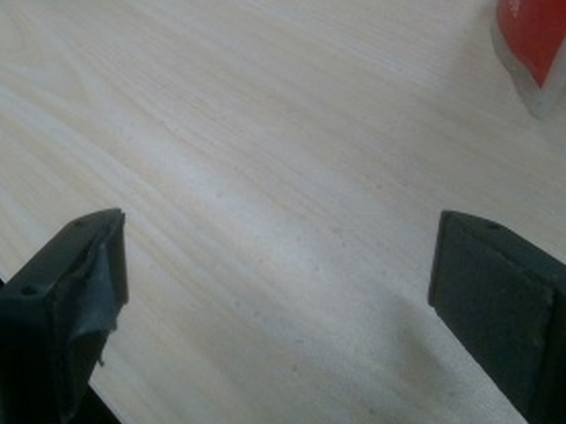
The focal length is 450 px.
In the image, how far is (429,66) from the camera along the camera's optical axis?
0.535 ft

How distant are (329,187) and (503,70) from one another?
0.252 feet

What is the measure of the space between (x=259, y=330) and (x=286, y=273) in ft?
0.058

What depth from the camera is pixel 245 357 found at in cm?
11.6

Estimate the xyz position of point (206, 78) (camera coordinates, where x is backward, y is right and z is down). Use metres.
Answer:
(-0.164, -0.029, -0.050)

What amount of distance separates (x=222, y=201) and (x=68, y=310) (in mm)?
80

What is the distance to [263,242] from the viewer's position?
0.131 metres

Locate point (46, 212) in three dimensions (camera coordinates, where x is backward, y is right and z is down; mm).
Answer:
(-139, -78, 0)

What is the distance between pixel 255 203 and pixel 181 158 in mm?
31

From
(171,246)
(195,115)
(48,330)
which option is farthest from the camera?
(195,115)

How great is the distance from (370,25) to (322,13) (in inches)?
0.77

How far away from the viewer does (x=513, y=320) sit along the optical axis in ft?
0.252

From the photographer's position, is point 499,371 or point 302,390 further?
point 302,390

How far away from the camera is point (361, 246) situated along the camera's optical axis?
130mm

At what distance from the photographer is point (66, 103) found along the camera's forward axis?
0.162 metres

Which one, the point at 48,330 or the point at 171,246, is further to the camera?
the point at 171,246

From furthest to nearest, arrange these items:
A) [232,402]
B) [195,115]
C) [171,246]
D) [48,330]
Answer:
[195,115] > [171,246] > [232,402] > [48,330]

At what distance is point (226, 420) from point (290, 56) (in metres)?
0.126

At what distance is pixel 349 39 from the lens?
0.171 metres

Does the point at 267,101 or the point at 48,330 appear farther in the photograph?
the point at 267,101

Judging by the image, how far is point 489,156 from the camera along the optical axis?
0.472 ft

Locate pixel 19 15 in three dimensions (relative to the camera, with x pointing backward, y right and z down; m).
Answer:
(-0.189, -0.120, -0.090)

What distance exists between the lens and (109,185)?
0.143 metres
